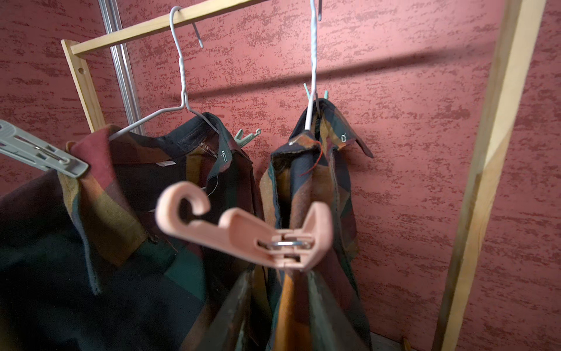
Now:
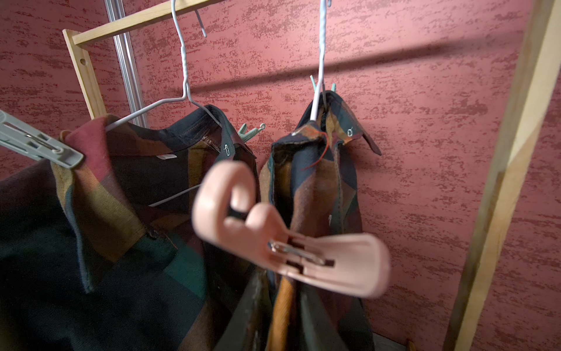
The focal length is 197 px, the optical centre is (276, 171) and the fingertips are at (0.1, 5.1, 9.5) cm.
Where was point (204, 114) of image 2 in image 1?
[202, 121]
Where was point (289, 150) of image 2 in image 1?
[287, 158]
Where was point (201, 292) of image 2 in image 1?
[201, 294]
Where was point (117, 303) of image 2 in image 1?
[121, 305]
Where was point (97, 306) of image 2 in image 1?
[102, 308]
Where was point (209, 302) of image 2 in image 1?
[208, 304]
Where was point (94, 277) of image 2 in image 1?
[102, 280]
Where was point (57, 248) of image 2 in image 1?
[64, 253]
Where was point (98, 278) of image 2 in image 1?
[105, 280]
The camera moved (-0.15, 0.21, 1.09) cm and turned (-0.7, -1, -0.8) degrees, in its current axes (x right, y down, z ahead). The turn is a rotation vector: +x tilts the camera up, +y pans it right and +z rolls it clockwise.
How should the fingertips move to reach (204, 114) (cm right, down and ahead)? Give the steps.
Same point in image 1: (202, 121)
Lens distortion: small
With the camera's turn undone = (202, 121) rotated by (0.7, 1, 0.8) degrees = (206, 118)
Shift in y = 118 - 114 = 4 px, too small to triangulate
Depth ~ 28.8 cm
Right of the camera ~ -10.5 cm
Down from the camera ~ -7.9 cm
From the fingertips = (right, down, depth) - fingertips = (-10.5, -7.9, 28.8) - (0.1, 5.1, 9.5) = (-10.6, -13.0, 19.3) cm
Would the fingertips close on that exact spot? no
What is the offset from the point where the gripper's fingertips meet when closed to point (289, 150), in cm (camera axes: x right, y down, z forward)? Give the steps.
Same point in image 1: (287, 158)
Lens distortion: small
With the camera's turn undone = (287, 158) rotated by (0.7, 1, 0.8) degrees = (291, 156)
Shift in y = 156 - 150 = 6 px, too small to triangulate
Depth ~ 11.7 cm
Right of the camera = (x - centre x) * depth / focal length = (289 - 276) * 11.7 / 197 = 0.8 cm
Down from the camera = (y - centre y) * depth / focal length = (150 - 171) * 11.7 / 197 = -1.2 cm
From the fingertips = (right, down, depth) - fingertips = (0.8, -1.2, 11.7) - (0.1, 5.1, 9.5) = (0.7, -6.3, 2.2) cm
Would the fingertips close on that exact spot? no
